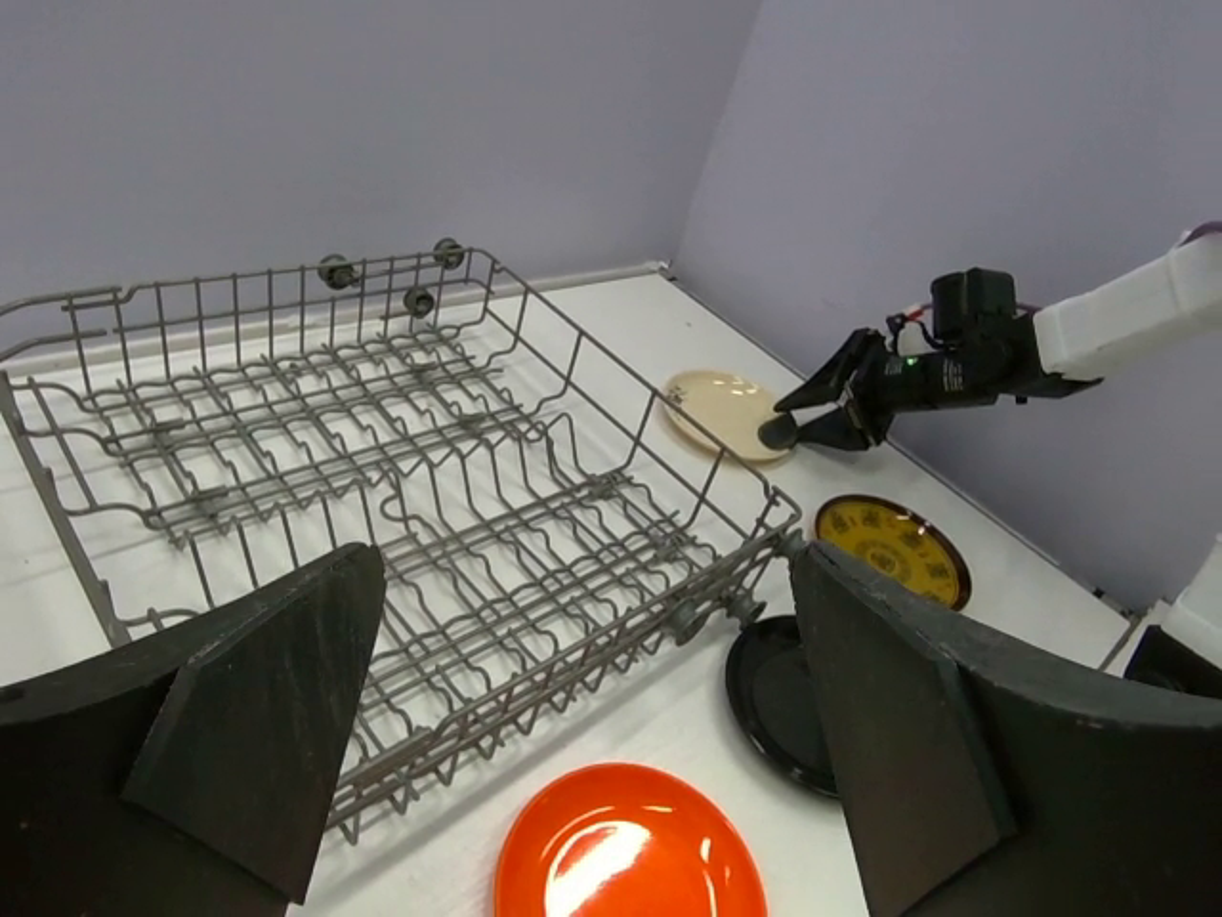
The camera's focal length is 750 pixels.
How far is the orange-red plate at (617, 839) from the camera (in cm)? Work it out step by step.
Physical span ≈ 13.8 cm
Edge pixels: (506, 840), (741, 840)
Span in pixels = 741 - 506 = 235 px
Distance = focal length * physical span / span in pixels = 750 * 13.8 / 235 = 44.0 cm
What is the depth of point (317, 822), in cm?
11.8
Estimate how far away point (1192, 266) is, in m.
0.48
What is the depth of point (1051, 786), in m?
0.06
